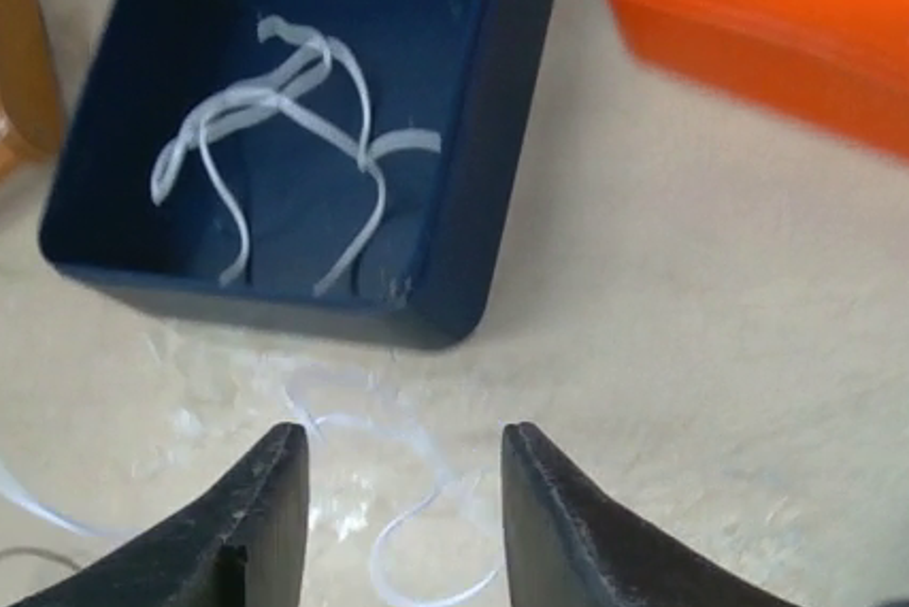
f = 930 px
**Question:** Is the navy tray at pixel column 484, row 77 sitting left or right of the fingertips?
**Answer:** right

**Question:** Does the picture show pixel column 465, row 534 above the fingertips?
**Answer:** no

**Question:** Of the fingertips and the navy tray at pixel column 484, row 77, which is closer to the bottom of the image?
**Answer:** the fingertips

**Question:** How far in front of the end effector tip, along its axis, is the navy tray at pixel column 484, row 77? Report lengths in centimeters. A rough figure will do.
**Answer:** 20cm

